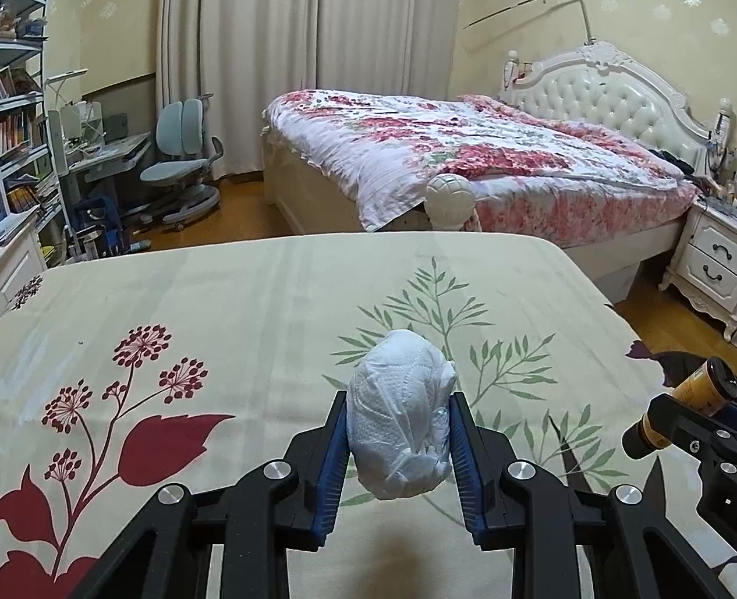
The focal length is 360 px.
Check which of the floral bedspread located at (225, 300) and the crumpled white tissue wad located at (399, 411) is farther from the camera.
The floral bedspread
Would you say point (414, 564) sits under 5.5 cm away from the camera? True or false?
False
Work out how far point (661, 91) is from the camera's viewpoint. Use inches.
About 53.0 in
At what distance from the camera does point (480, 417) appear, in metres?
About 0.203 m
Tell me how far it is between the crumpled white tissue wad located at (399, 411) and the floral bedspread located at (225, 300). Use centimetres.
About 25.1 cm
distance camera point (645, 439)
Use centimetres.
About 12.9 cm
